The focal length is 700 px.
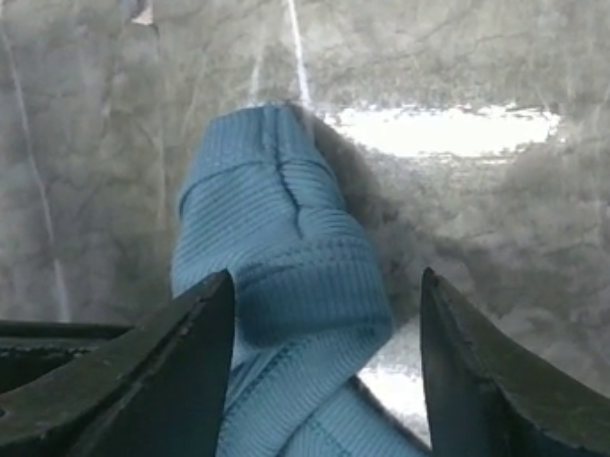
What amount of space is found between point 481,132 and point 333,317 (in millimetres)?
53

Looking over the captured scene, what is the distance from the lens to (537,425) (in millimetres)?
69

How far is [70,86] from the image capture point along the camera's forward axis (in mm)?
210

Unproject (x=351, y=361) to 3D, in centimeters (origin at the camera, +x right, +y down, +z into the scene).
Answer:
(1.1, 3.2, 17.1)

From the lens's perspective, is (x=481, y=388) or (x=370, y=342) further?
(x=370, y=342)

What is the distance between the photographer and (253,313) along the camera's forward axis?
156 mm

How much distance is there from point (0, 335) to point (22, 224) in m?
0.062

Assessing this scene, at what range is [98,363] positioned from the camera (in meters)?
0.098

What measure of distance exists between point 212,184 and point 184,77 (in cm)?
4.1

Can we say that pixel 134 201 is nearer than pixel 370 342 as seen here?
No

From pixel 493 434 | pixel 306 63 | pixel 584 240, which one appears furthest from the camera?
pixel 306 63

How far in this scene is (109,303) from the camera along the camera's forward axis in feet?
0.709

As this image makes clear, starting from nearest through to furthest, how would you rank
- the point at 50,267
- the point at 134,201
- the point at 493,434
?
the point at 493,434
the point at 134,201
the point at 50,267

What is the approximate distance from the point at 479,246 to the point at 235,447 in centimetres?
8.5

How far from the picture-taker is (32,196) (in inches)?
8.86

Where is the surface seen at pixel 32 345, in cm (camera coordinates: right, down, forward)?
(-6.2, 2.7, 16.5)

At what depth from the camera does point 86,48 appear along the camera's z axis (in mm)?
205

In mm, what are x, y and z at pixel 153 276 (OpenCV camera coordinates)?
(-44, 14, 206)

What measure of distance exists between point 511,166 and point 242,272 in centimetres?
6.4

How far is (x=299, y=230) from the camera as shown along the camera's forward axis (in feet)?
0.505

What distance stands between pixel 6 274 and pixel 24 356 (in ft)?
0.272

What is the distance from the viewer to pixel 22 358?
0.162 m

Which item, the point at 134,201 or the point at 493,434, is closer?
the point at 493,434
